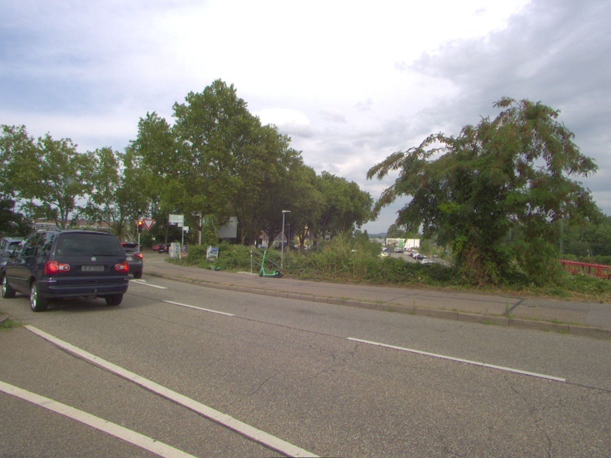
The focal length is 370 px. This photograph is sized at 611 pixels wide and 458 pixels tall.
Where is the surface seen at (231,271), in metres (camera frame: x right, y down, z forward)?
(-3.85, 2.10, 19.37)

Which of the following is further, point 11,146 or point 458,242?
point 11,146

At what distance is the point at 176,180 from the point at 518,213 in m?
39.2

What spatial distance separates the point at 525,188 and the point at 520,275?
10.0ft

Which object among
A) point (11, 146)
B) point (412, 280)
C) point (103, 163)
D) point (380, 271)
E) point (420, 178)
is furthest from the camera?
point (103, 163)

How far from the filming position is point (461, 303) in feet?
31.3

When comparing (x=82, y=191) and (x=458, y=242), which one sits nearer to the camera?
(x=458, y=242)

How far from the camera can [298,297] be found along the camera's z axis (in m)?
11.1

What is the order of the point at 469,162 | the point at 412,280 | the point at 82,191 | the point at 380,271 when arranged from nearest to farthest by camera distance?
1. the point at 469,162
2. the point at 412,280
3. the point at 380,271
4. the point at 82,191

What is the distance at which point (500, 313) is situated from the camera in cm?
823

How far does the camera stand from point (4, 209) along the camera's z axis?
45831 millimetres

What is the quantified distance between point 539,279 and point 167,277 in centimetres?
1475

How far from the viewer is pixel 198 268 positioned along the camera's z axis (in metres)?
21.5

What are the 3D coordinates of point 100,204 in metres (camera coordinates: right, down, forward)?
(-31.28, -3.53, 56.97)

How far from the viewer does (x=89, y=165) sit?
201ft

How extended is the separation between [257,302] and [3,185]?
152 ft

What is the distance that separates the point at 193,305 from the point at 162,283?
19.7ft

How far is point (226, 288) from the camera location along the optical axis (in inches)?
532

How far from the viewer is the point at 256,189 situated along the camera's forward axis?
46958 millimetres

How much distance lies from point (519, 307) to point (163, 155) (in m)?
40.6

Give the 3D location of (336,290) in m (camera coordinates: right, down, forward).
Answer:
(0.98, 1.90, 12.02)

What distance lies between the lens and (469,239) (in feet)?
39.2
